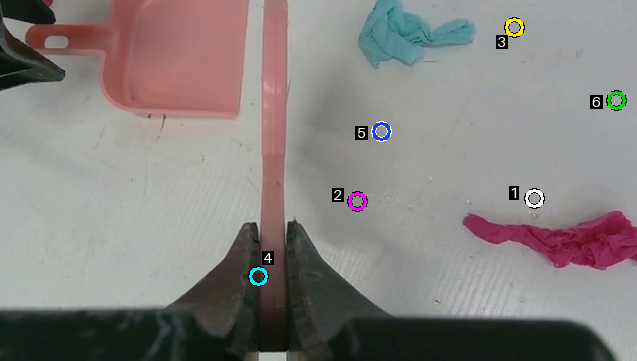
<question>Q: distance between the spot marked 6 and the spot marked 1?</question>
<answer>~0.084 m.</answer>
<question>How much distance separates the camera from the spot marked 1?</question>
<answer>~0.302 m.</answer>
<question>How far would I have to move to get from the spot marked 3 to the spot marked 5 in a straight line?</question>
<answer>~0.121 m.</answer>
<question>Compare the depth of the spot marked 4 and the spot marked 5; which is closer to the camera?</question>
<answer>The spot marked 4.</answer>
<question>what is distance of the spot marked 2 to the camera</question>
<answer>~0.328 m.</answer>
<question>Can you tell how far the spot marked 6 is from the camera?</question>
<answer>~0.303 m.</answer>
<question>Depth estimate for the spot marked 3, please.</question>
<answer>~0.327 m.</answer>
